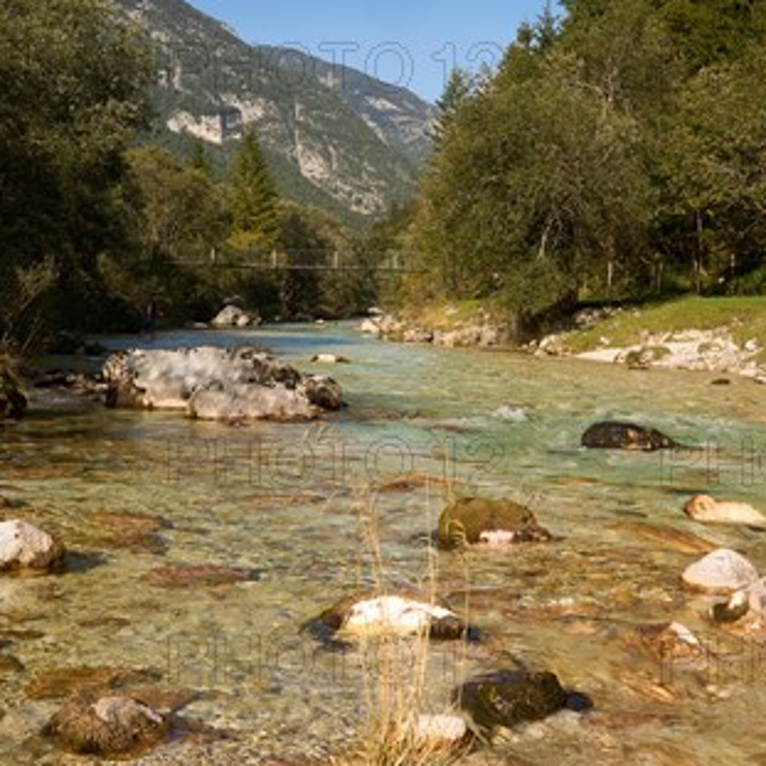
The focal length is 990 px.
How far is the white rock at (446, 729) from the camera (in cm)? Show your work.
Edge pixels: (414, 730), (470, 728)
Actual size ~ 33.3 cm
Apparent size = sqrt((470 - 414)**2 + (730 - 728)**2) = 56 px
Depth = focal length * actual size / apparent size = 990 * 33.3 / 56 = 588.7 cm
